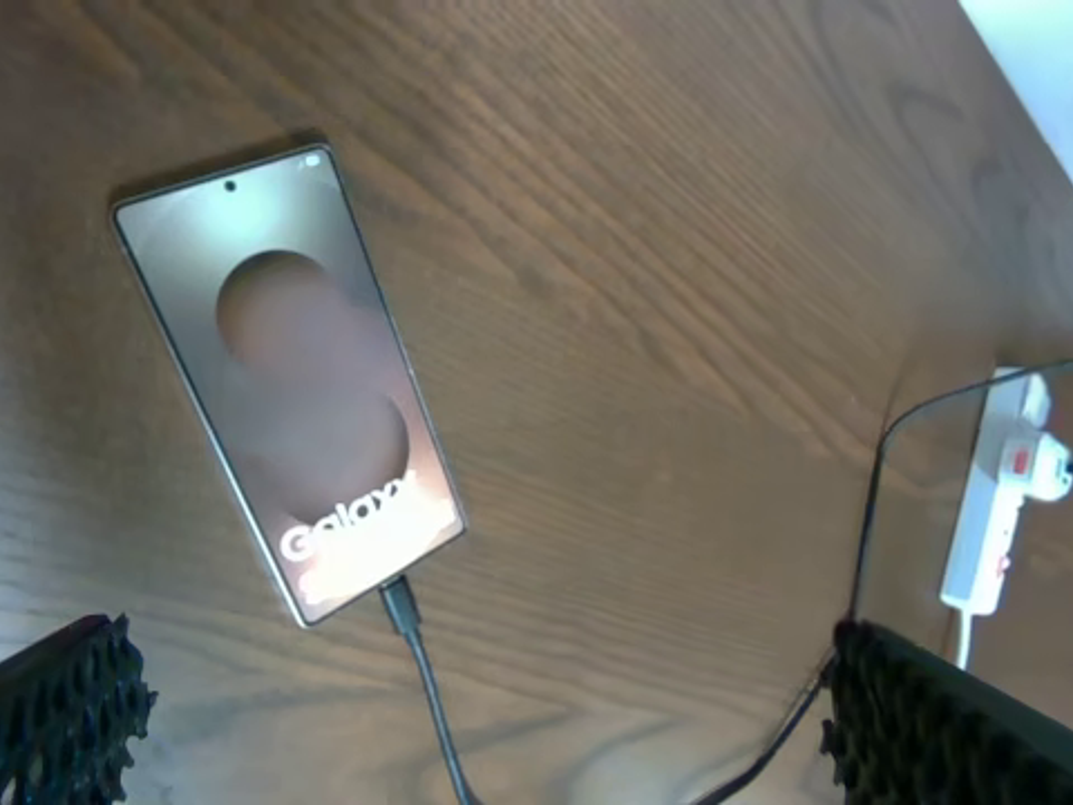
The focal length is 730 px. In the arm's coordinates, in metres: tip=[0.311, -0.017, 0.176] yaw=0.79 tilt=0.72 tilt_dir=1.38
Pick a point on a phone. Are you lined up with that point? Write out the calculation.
Phone: pixel (240, 238)
Going straight down, the gripper lands at: (169, 466)
Offset right in the image: about 0.021 m
Offset up in the image: about 0.077 m
Image right, in the arm's axes = (cos(yaw), sin(yaw)) = (cos(0.79), sin(0.79)) = (0.704, 0.710)
Image up, in the arm's axes = (-sin(yaw), cos(yaw)) = (-0.710, 0.704)
Move = offset right * image right + offset up * image up = 0.021 * (0.704, 0.710) + 0.077 * (-0.710, 0.704) = (-0.040, 0.069) m
Target = tip + move = (0.311, -0.017) + (-0.040, 0.069) = (0.271, 0.052) m
Distance to move = sqrt((-0.040)^2 + 0.069^2) = 0.080 m
Lined up (within 0.02 m)? 0.080 >= 0.02, so no
